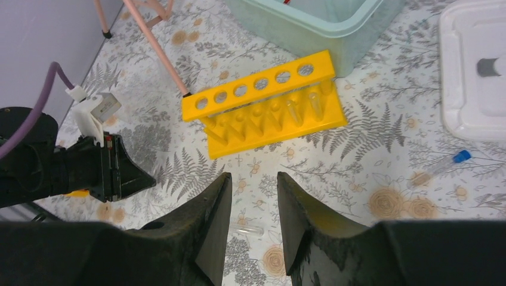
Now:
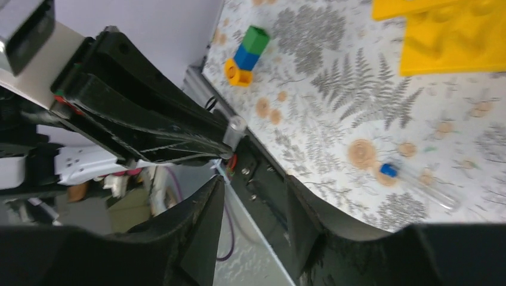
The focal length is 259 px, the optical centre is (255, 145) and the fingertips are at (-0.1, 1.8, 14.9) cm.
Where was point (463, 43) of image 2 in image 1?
[237, 134]
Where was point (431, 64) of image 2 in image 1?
[225, 147]
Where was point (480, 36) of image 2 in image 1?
[243, 130]
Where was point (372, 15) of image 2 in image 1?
[185, 123]
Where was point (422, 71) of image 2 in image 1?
[222, 153]
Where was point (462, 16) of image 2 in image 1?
[232, 122]
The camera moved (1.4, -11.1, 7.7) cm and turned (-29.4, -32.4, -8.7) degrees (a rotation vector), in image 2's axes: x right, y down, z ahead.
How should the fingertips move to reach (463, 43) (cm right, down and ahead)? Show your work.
In image 1: (237, 134)
Lens distortion: small
Without the rotation = (237, 134) rotated by (29.4, 32.4, 8.7) degrees = (427, -24)
Parallax in y = -24 - 43 = -67 px
Pixels from centre = -24 - 145 = -169 px
Depth = (focal length * move down - pixels from centre * move ahead) / parallax = (259 * (-11.1) - (-169) * 7.7) / (-67) = (-2874.9 - (-1301.3)) / (-67) = -1573.6 / (-67) = 23.5 cm
Right of the camera ≈ 19.2 cm
Down from the camera ≈ -9.4 cm
From the fingertips = (right, down, depth) - fingertips = (19.2, -9.4, 23.5) - (-0.1, 1.8, 14.9) = (19.3, -11.2, 8.6) cm
Between the fingers? no
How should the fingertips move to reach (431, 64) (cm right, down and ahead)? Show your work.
In image 1: (225, 147)
Lens distortion: small
Without the rotation = (225, 147) rotated by (29.4, 32.4, 8.7) degrees = (404, -3)
Parallax in y = -3 - 64 = -67 px
Pixels from centre = -3 - 145 = -148 px
Depth = (focal length * move down - pixels from centre * move ahead) / parallax = (259 * (-11.1) - (-148) * 7.7) / (-67) = (-2874.9 - (-1139.6)) / (-67) = -1735.3 / (-67) = 25.9 cm
Right of the camera ≈ 17.9 cm
Down from the camera ≈ -8.3 cm
From the fingertips = (right, down, depth) - fingertips = (17.9, -8.3, 25.9) - (-0.1, 1.8, 14.9) = (18.0, -10.1, 11.0) cm
Between the fingers? no
